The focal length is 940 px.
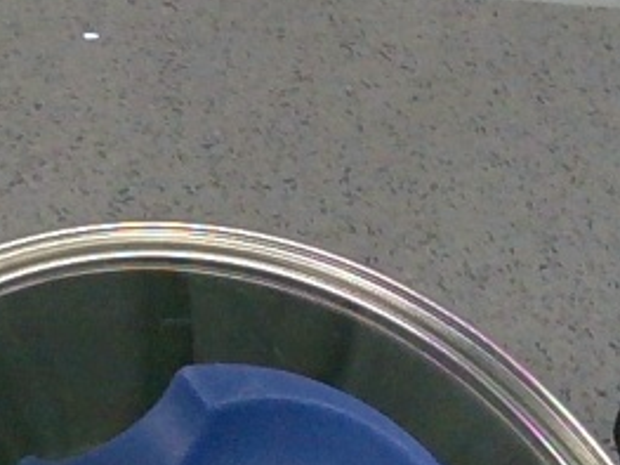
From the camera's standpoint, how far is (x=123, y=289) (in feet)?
0.572

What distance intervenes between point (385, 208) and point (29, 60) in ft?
0.456

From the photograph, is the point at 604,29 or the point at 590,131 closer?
the point at 590,131

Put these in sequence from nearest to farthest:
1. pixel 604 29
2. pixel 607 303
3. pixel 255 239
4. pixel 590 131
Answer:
pixel 255 239
pixel 607 303
pixel 590 131
pixel 604 29

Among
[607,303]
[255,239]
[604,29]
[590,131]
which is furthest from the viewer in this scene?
[604,29]

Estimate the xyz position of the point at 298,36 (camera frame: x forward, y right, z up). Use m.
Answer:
(0.376, -0.005, 0.077)

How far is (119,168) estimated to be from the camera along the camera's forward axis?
0.313 metres

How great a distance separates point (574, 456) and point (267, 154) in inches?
7.38

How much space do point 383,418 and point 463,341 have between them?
0.073 meters

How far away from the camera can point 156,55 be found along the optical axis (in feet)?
1.153

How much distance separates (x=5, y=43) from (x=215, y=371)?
0.263 metres

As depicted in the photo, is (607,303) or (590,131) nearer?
(607,303)

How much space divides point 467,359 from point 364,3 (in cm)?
25.0

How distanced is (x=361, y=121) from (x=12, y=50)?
0.132 m

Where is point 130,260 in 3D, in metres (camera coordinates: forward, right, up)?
(0.173, -0.033, -0.005)

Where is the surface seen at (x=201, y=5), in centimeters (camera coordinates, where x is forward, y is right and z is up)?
(37.5, -4.4, 9.0)

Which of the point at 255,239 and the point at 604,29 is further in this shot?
the point at 604,29

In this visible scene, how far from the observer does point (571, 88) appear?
390 millimetres

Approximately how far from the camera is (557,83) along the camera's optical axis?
390mm

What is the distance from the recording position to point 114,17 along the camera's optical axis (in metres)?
0.360

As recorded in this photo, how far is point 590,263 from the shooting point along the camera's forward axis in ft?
1.096

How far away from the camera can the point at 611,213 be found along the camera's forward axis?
1.152 feet

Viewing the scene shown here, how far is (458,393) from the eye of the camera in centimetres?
17.5
